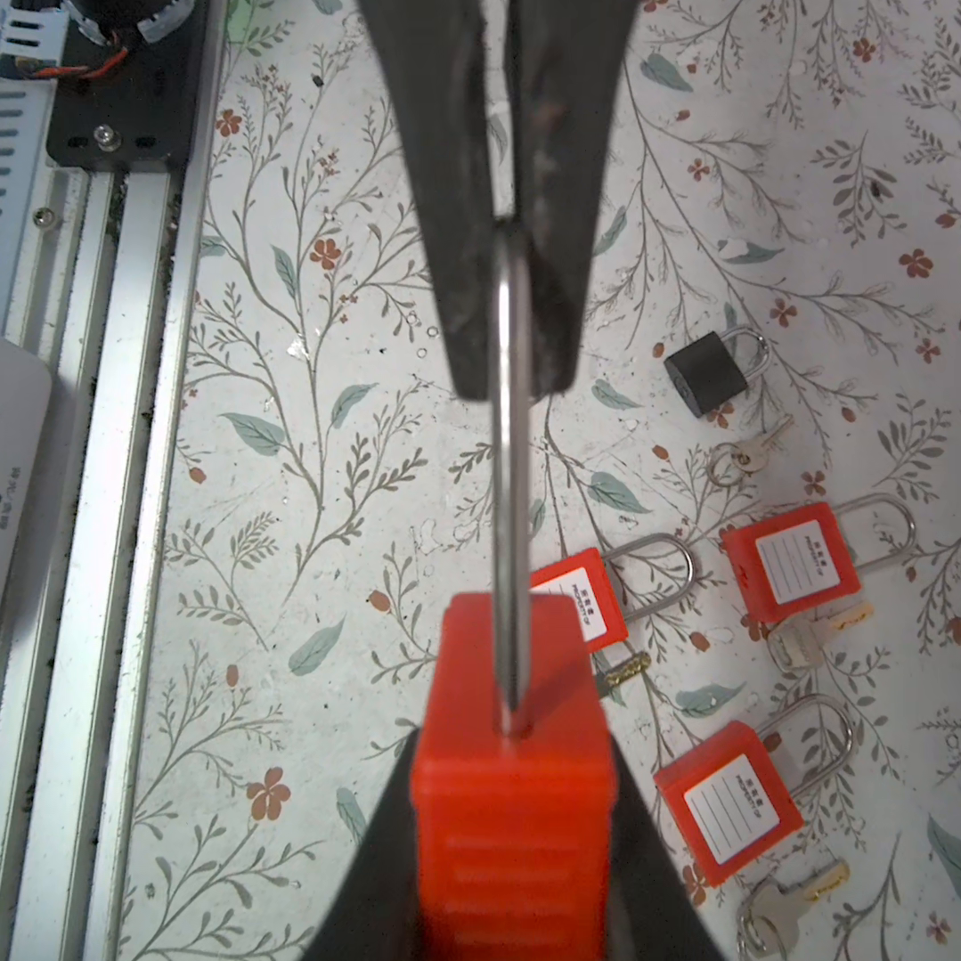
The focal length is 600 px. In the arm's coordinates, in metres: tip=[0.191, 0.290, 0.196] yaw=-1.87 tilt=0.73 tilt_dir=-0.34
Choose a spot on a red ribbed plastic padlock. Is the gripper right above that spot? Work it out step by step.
Red ribbed plastic padlock: pixel (511, 800)
Spot straight below the gripper: (507, 763)
Gap right in the picture ≈ -0.001 m
Gap up in the picture ≈ 0.006 m (measured parallel to the ground, though from here the point appears below the landing spot)
Picture right, in the arm's axes = (cos(yaw), sin(yaw)) = (cos(-1.87), sin(-1.87)) = (-0.295, -0.956)
Picture up, in the arm's axes = (-sin(yaw), cos(yaw)) = (0.956, -0.295)
Move = gap right * picture right + gap up * picture up = -0.001 * (-0.295, -0.956) + 0.006 * (0.956, -0.295) = (0.006, -0.001) m
Goal = tip + move = (0.191, 0.290) + (0.006, -0.001) = (0.197, 0.289) m
Distance to move = sqrt(0.006^2 + (-0.001)^2) = 0.006 m
Lined up (within 0.02 m)? 0.006 < 0.02, so yes
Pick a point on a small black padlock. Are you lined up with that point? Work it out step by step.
Small black padlock: pixel (707, 373)
Spot straight below the gripper: (507, 763)
Gap right in the picture ≈ 0.102 m
Gap up in the picture ≈ 0.120 m
Picture right, in the arm's axes = (cos(yaw), sin(yaw)) = (cos(-1.87), sin(-1.87)) = (-0.295, -0.956)
Picture up, in the arm's axes = (-sin(yaw), cos(yaw)) = (0.956, -0.295)
Move = gap right * picture right + gap up * picture up = 0.102 * (-0.295, -0.956) + 0.120 * (0.956, -0.295) = (0.085, -0.133) m
Goal = tip + move = (0.191, 0.290) + (0.085, -0.133) = (0.276, 0.157) m
Distance to move = sqrt(0.085^2 + (-0.133)^2) = 0.158 m
Lined up (within 0.02 m)? 0.158 >= 0.02, so no
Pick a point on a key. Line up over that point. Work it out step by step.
Key: pixel (772, 915)
Spot straight below the gripper: (507, 763)
Gap right in the picture ≈ 0.115 m
Gap up in the picture ≈ -0.097 m
Picture right, in the arm's axes = (cos(yaw), sin(yaw)) = (cos(-1.87), sin(-1.87)) = (-0.295, -0.956)
Picture up, in the arm's axes = (-sin(yaw), cos(yaw)) = (0.956, -0.295)
Move = gap right * picture right + gap up * picture up = 0.115 * (-0.295, -0.956) + (-0.097) * (0.956, -0.295) = (-0.127, -0.081) m
Goal = tip + move = (0.191, 0.290) + (-0.127, -0.081) = (0.064, 0.209) m
Distance to move = sqrt((-0.127)^2 + (-0.081)^2) = 0.151 m
Lined up before moving (within 0.02 m)? 0.151 >= 0.02, so no
